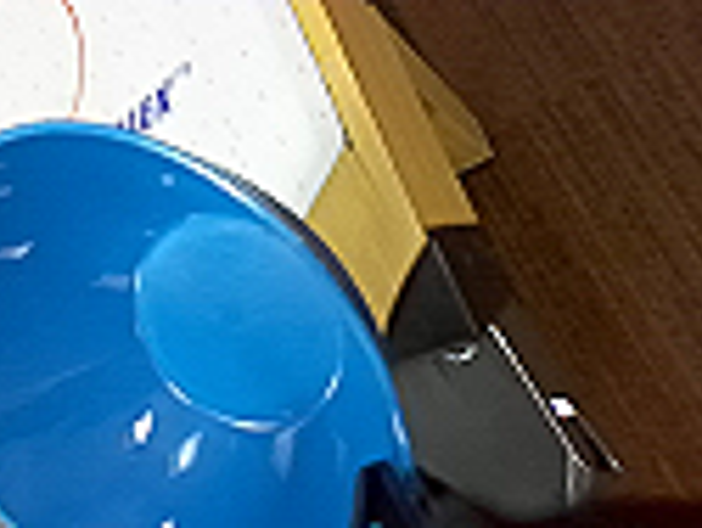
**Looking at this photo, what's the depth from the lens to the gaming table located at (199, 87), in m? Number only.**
0.272

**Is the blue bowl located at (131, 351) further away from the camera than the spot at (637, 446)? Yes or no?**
No.

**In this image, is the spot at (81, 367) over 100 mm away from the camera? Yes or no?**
Yes.

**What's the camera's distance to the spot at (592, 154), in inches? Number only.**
34.9

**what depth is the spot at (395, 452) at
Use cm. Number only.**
12.0

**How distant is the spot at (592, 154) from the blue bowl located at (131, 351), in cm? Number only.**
87.2

